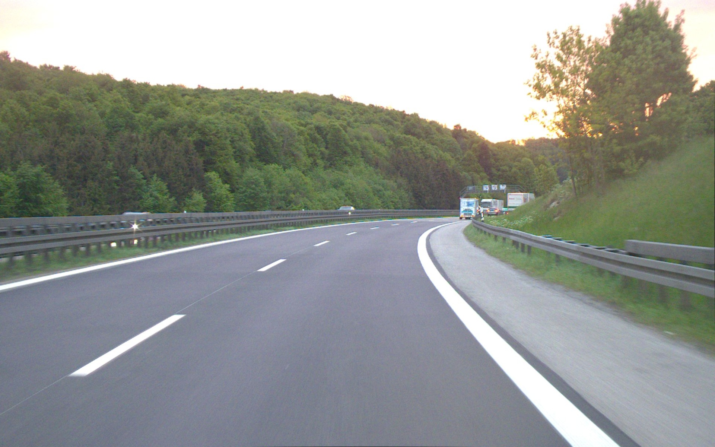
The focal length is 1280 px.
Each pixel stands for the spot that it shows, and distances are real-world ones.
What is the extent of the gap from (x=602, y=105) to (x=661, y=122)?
5.24 m

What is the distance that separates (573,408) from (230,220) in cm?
4862

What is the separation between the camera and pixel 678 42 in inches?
2291

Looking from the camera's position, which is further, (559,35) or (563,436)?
(559,35)

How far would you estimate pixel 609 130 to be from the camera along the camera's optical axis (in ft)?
176

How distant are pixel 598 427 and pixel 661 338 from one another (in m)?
6.15

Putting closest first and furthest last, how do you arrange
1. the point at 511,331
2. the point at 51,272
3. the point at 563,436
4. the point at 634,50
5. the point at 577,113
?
the point at 563,436, the point at 511,331, the point at 51,272, the point at 577,113, the point at 634,50

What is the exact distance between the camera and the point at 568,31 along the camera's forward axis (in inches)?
2247

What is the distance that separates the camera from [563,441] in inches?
331

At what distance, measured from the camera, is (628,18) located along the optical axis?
196 ft

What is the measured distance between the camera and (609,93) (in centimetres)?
5866

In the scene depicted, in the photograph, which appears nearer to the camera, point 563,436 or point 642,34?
point 563,436

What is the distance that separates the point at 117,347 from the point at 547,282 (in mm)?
13908

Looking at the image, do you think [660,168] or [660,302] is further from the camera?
[660,168]

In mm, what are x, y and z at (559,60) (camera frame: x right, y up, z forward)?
(8993, 6927, 56013)

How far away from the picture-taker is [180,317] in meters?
17.0

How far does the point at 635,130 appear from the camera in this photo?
58.0 metres

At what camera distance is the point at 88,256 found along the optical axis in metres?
32.9

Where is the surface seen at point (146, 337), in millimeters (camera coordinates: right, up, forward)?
(-2369, -1334, 14466)

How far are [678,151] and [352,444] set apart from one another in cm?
5312

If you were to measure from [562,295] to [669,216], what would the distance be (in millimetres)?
15845

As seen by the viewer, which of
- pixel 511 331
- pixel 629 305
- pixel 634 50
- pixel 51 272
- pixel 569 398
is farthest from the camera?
pixel 634 50

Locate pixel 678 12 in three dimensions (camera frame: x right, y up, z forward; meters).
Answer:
(15.03, 9.51, 59.30)
